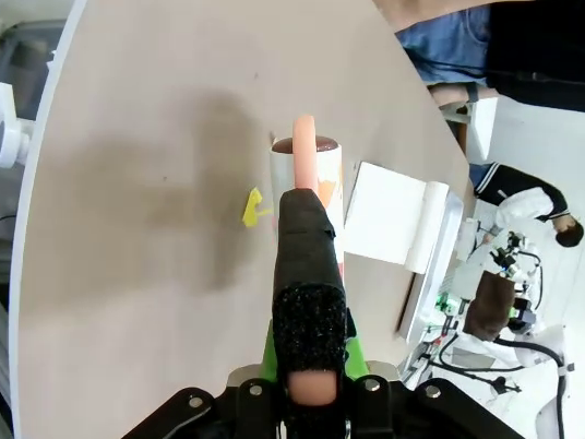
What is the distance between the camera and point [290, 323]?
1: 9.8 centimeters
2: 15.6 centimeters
1

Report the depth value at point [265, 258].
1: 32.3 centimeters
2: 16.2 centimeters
1

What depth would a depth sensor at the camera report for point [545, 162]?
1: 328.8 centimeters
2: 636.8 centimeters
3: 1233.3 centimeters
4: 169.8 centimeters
1

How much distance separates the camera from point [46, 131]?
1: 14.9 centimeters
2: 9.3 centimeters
1

